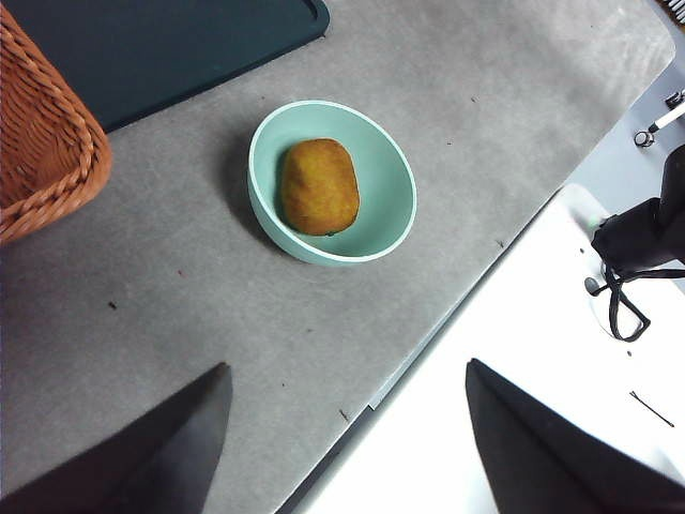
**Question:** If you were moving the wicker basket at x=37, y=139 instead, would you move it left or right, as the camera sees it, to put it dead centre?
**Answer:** Right

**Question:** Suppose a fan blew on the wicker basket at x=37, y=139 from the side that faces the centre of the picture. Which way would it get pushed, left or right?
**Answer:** Left

